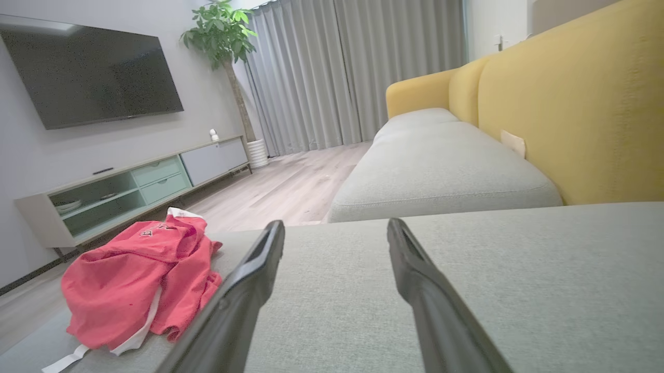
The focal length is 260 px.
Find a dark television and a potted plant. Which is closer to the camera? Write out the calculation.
Dark television: at (94, 73), depth ≈ 188.7 cm
Potted plant: at (223, 31), depth ≈ 290.3 cm
Compare the depths: 188.7 < 290.3
Answer: dark television
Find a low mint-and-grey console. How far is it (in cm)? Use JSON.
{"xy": [130, 192], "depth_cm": 190.5}
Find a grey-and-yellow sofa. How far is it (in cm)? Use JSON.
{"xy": [441, 166], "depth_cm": 71.0}
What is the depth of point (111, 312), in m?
0.29
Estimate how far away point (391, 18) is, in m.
3.10
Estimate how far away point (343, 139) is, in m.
3.87
